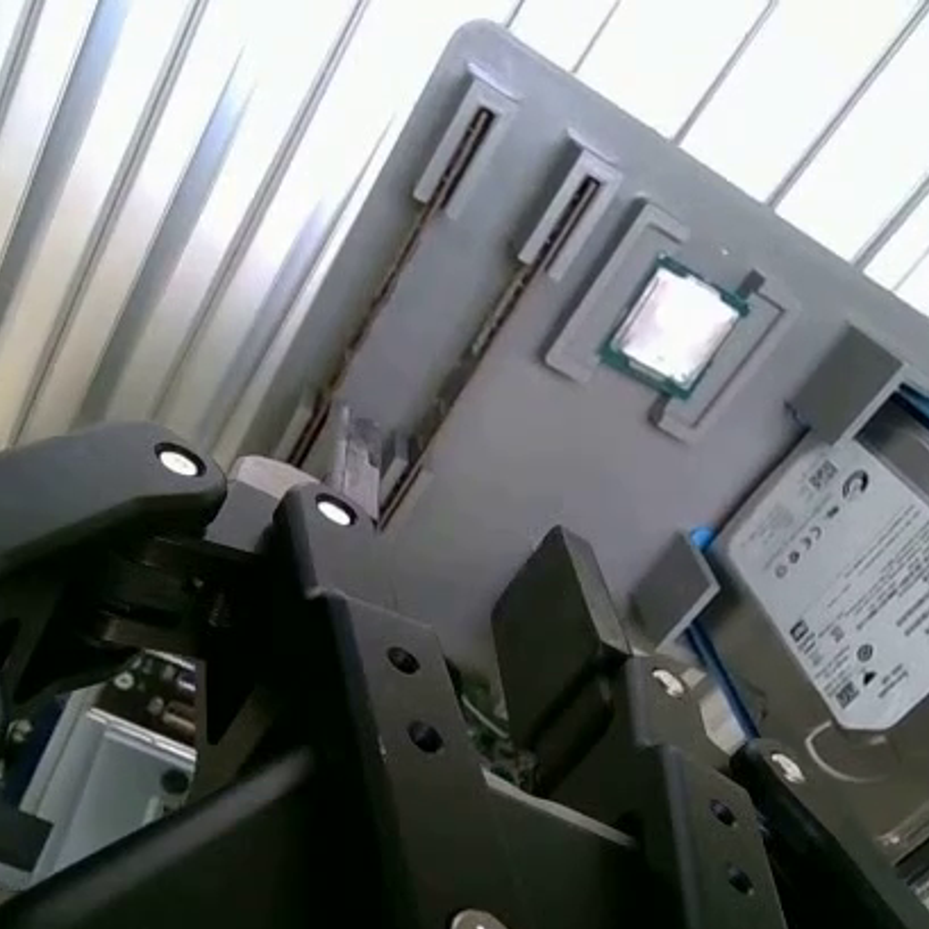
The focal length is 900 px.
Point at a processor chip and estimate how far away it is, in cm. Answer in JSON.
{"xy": [678, 323], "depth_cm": 29.0}
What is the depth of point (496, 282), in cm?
29.2
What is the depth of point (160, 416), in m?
0.322
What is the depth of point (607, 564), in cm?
34.9
